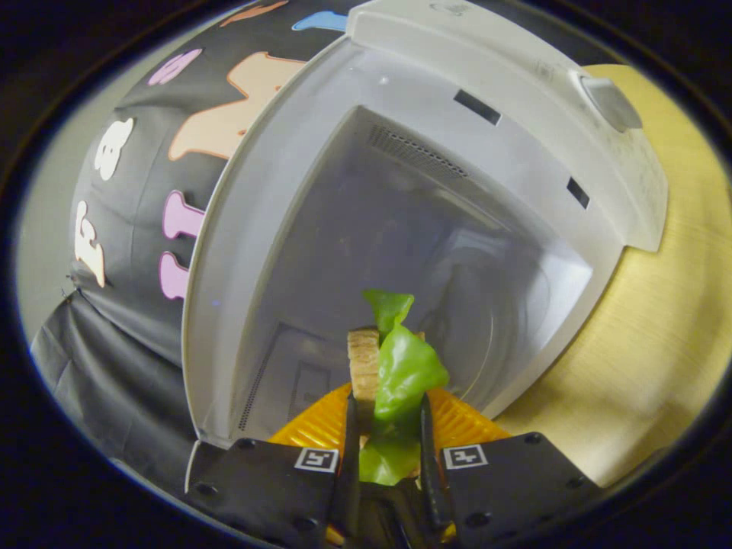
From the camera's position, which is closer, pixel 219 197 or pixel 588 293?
pixel 219 197

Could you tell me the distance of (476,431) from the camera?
2.95 inches

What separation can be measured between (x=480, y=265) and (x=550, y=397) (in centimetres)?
17.6

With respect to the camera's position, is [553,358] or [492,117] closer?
[492,117]

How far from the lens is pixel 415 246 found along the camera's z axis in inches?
15.36

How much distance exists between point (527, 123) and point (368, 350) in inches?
6.35

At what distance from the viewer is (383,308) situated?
14.6 centimetres

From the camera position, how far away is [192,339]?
100mm

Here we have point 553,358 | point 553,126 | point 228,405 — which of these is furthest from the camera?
point 553,358

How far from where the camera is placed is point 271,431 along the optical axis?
0.562 ft

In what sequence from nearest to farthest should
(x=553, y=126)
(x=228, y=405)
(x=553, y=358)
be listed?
(x=553, y=126)
(x=228, y=405)
(x=553, y=358)

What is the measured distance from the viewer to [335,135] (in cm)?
8.0

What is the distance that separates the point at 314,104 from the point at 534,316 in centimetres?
20.8

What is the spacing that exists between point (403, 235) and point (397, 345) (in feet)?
0.962

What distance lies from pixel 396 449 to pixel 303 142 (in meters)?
0.161

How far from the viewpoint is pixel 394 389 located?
4.33 inches

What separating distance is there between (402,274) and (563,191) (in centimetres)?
31.1

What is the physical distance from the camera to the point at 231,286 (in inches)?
3.74

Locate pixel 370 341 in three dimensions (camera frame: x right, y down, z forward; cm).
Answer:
(0.2, 4.2, 13.3)

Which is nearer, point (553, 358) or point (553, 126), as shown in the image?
point (553, 126)

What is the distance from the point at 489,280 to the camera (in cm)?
22.9

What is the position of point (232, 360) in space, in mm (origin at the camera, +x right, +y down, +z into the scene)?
(-71, 50, 108)

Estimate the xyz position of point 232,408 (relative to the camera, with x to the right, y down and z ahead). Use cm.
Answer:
(-9.8, 10.7, 13.1)
